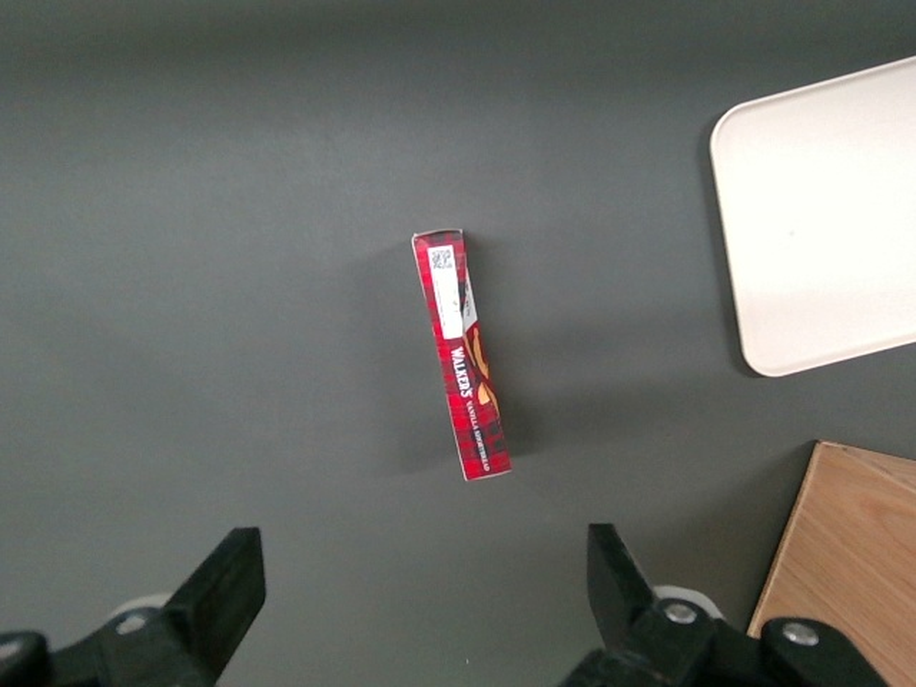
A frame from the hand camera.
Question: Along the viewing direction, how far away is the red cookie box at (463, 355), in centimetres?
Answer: 45

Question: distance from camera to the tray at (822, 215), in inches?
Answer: 21

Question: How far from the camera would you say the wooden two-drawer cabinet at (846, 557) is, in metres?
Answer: 0.51

